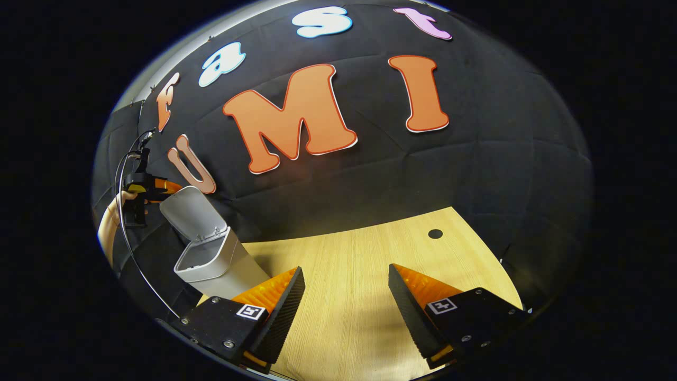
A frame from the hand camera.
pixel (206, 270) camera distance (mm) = 323
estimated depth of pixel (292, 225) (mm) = 813
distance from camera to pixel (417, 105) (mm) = 501
